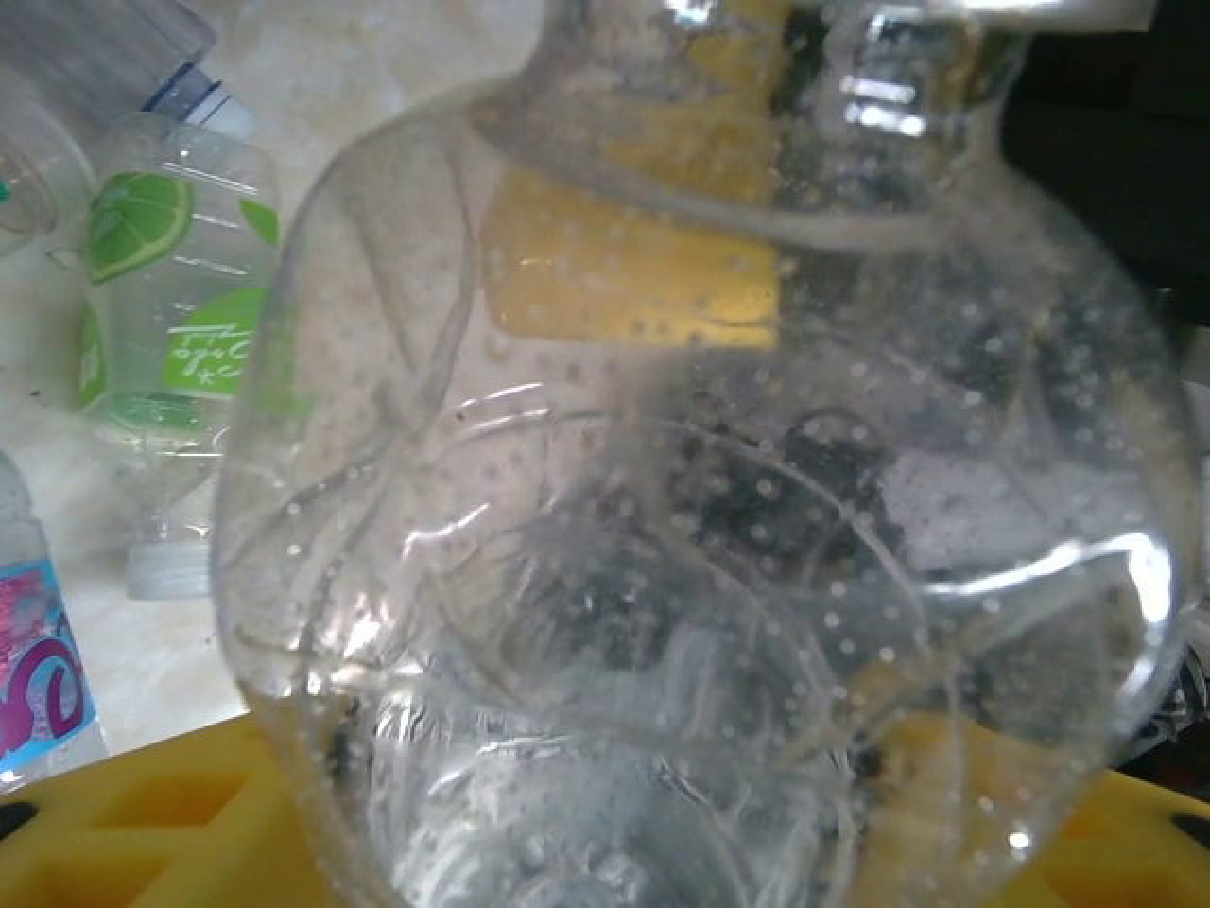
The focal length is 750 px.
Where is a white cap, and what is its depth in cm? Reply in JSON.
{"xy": [161, 568], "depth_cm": 23.5}
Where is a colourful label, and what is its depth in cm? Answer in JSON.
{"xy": [44, 691], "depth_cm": 18.8}
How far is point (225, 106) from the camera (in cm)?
27.4
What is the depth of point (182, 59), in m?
0.26
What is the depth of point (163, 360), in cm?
23.1
